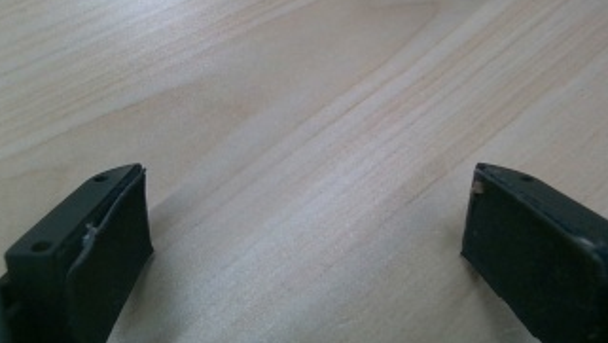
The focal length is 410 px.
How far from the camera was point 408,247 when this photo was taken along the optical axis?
119 millimetres

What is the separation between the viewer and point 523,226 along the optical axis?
0.081 m

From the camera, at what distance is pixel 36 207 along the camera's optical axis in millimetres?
112

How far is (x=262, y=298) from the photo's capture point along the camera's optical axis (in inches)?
4.22

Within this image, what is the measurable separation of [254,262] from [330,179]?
0.033m

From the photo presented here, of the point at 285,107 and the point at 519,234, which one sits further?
the point at 285,107

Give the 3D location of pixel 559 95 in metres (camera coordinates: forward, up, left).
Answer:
(0.145, 0.026, -0.085)

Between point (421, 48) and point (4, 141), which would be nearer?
point (4, 141)

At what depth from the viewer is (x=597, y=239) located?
0.227 ft

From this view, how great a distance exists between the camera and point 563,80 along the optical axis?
14.8cm

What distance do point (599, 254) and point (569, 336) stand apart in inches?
0.62

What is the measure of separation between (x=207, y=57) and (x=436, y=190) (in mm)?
86

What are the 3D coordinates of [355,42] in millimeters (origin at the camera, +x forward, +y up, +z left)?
(146, 46, -18)

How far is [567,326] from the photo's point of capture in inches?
2.89

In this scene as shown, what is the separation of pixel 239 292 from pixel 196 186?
0.110 feet

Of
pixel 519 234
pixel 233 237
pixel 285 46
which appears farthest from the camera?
pixel 285 46

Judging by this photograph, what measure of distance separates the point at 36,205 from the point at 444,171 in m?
0.120

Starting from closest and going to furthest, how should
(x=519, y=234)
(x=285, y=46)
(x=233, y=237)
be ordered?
(x=519, y=234), (x=233, y=237), (x=285, y=46)

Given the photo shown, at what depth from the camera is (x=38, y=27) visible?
141 mm

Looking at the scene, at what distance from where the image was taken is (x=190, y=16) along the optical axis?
0.490 feet

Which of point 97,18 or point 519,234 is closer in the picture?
point 519,234

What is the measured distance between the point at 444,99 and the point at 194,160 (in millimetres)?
83

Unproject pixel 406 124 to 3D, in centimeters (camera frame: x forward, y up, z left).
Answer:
(13.3, 1.5, -3.2)
